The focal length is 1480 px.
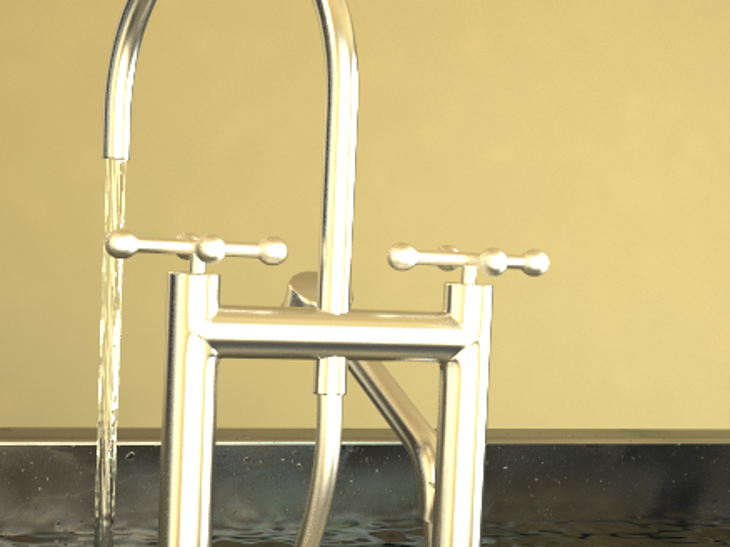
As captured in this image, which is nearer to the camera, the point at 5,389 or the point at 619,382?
the point at 5,389

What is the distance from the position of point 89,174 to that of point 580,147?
4.76ft

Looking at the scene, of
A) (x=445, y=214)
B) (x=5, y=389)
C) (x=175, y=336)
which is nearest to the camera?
(x=175, y=336)

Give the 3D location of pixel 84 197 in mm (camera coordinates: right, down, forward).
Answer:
(-753, -202, 4099)

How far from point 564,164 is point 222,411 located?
49.6 inches

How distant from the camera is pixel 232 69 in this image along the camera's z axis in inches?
165

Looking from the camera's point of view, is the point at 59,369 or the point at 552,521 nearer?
the point at 552,521

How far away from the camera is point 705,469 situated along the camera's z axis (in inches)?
77.5

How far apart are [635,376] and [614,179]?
62cm

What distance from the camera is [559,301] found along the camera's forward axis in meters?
4.48

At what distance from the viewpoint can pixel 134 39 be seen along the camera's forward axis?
1.03 m

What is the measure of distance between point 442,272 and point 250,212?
59cm

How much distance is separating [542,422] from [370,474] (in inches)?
106

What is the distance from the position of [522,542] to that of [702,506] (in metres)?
0.32

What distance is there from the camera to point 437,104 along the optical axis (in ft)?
14.3

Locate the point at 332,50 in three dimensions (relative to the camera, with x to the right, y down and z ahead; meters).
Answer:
(-0.02, -0.13, 0.86)

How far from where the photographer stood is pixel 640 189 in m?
4.53

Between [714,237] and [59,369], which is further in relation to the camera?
[714,237]

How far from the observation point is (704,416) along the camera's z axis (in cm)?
462

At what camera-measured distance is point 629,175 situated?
4522 millimetres

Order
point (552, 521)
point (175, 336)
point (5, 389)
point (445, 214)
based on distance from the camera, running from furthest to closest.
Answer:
point (445, 214), point (5, 389), point (552, 521), point (175, 336)

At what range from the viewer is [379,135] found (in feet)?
14.1

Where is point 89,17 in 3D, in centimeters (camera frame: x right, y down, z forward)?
(-73, -68, 409)
